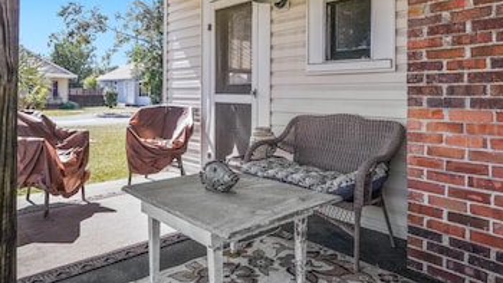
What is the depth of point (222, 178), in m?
2.209
